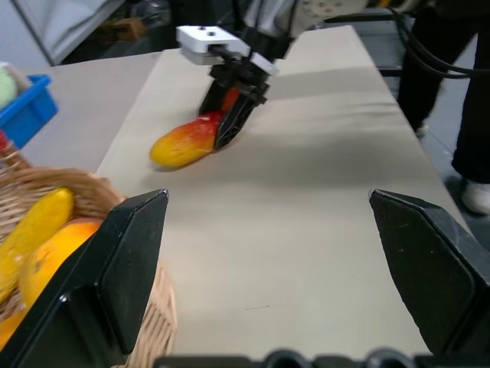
the fruit @ (189, 142) span across - 4.1cm.
real length of the fruit @ (189, 142) - 8.3cm.
the fruit @ (189, 142) camera distance - 34.5cm.
